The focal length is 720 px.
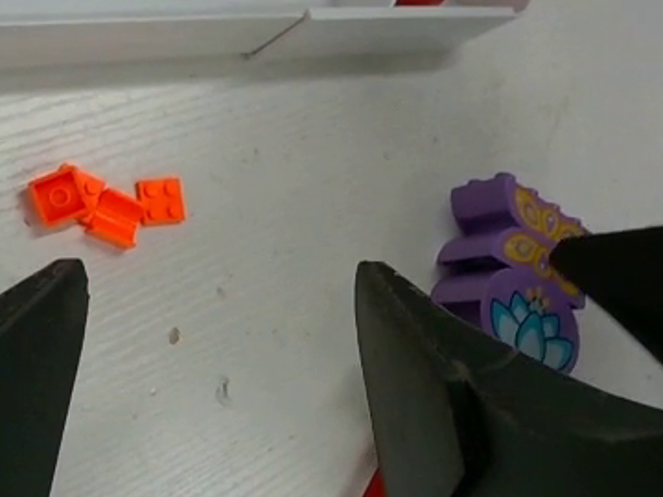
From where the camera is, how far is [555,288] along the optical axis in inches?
12.92

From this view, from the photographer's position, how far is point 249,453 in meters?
0.26

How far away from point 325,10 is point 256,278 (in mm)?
102

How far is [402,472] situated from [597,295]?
0.17 meters

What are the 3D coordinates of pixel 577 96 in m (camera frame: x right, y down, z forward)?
(0.138, -0.086, 0.417)

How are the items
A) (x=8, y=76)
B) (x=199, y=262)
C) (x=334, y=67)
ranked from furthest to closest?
(x=334, y=67)
(x=199, y=262)
(x=8, y=76)

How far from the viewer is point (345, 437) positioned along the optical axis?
29.0cm

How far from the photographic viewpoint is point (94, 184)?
9.22 inches

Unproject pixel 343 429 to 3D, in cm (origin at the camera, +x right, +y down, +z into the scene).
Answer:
(0.4, 7.1, 29.0)

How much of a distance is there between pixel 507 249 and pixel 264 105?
119 mm

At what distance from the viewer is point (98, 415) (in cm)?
23.2

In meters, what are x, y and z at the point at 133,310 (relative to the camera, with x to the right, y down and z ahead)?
(-0.068, 0.021, 0.243)

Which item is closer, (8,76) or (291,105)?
(8,76)

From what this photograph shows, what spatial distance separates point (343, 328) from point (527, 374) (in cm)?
20.7

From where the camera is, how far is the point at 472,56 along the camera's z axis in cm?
36.8

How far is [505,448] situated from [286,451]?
21.5 centimetres

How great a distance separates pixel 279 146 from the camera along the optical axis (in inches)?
11.34

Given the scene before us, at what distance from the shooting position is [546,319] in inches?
12.64

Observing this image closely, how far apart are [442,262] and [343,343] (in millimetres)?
66

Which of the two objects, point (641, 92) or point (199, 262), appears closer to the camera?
point (199, 262)

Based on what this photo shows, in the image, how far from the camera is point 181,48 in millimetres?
254

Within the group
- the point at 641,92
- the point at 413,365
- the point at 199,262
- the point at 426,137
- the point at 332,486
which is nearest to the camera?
the point at 413,365

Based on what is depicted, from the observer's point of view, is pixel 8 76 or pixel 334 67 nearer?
pixel 8 76
